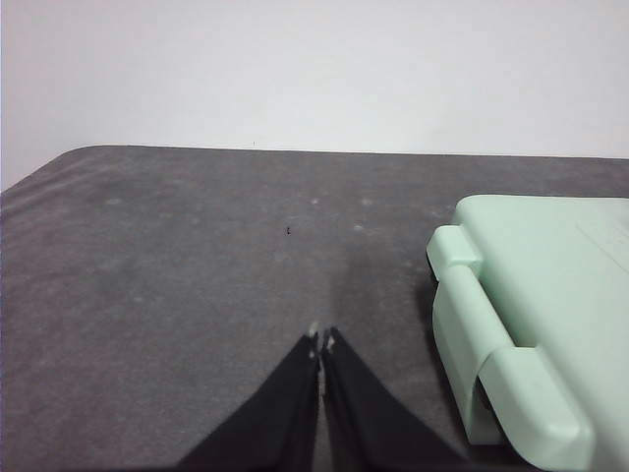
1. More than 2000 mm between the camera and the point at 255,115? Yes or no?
no
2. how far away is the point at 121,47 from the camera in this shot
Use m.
0.638
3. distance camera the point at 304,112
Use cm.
68.9
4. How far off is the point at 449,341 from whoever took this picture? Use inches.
10.5
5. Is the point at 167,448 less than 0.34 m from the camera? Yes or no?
yes
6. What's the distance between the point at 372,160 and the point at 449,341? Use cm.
45.5
